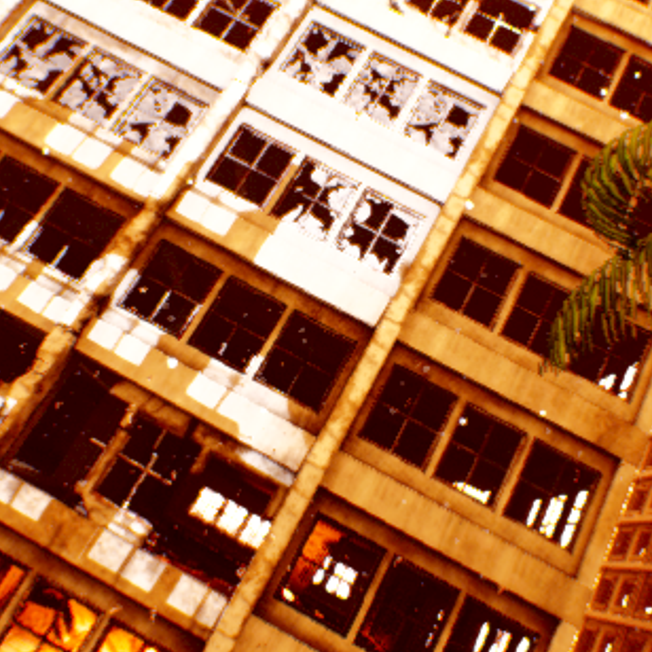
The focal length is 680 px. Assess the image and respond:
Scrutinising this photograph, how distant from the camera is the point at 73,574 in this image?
11.1 meters

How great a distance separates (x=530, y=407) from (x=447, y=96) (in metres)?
7.65

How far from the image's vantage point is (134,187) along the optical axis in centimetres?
1310

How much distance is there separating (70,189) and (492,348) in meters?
8.64

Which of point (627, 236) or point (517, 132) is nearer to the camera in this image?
point (627, 236)

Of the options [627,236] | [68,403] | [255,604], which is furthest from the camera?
[68,403]

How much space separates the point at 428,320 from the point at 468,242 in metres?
1.97

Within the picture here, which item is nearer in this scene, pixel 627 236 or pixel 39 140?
pixel 627 236

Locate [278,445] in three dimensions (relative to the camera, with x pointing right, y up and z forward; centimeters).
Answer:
(-83, -208, 1181)

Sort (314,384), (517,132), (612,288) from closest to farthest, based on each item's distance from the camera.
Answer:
(612,288)
(517,132)
(314,384)

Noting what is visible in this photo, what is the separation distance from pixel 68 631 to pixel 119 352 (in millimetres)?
7387

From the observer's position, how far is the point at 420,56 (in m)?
14.6

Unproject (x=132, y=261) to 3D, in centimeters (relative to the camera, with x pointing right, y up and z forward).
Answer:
(-364, 121, 1278)

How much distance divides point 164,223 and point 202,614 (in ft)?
23.1

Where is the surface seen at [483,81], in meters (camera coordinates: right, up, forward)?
(3.38, 5.23, 14.46)

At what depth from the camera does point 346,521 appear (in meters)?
11.6

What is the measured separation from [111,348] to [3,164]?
4461mm

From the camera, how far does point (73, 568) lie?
11095 millimetres

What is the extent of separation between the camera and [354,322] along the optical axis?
12.7 metres

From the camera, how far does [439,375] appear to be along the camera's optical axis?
1254 centimetres

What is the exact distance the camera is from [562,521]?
44.5 ft

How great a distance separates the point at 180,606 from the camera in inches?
430

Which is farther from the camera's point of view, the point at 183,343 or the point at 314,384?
the point at 314,384
